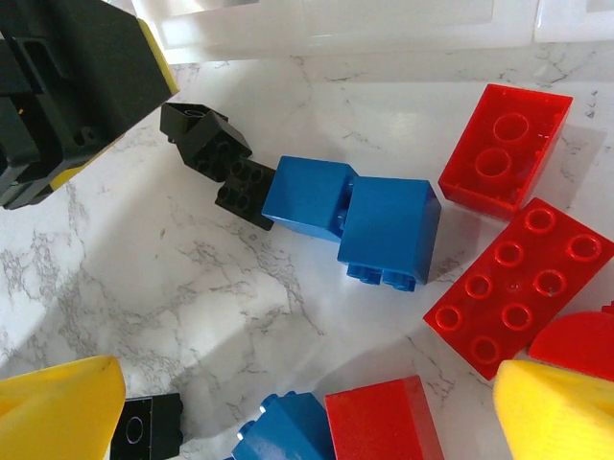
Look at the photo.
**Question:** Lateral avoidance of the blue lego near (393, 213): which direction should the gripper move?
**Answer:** left

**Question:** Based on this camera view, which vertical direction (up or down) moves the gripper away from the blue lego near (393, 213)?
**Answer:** down

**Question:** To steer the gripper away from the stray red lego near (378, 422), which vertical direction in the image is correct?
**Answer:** up

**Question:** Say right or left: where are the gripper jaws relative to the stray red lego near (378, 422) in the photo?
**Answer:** left

